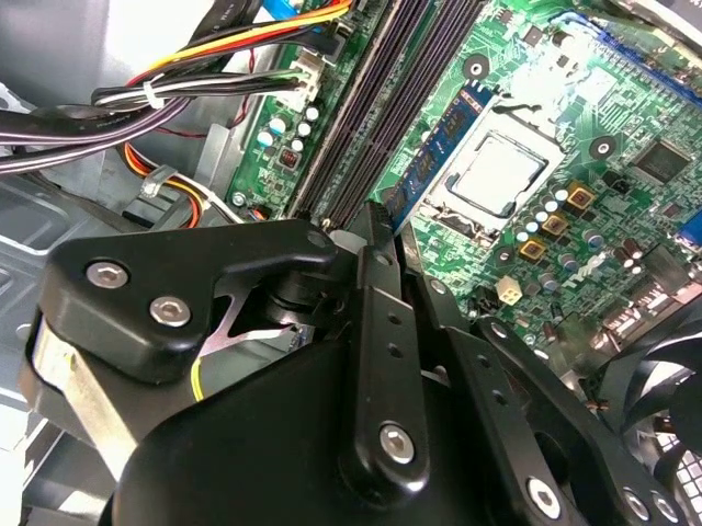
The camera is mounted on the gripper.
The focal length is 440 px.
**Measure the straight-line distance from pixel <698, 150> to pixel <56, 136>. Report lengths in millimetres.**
Approximately 277 millimetres.

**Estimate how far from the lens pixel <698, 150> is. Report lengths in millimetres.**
About 207 millimetres from the camera.

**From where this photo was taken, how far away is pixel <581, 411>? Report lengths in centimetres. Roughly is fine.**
It's about 10 centimetres away.

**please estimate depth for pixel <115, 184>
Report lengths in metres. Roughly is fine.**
It's about 0.21 metres away.

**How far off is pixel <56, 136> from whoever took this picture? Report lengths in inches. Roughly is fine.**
Roughly 6 inches.

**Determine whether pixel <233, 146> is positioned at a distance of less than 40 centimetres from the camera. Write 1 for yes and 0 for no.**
1

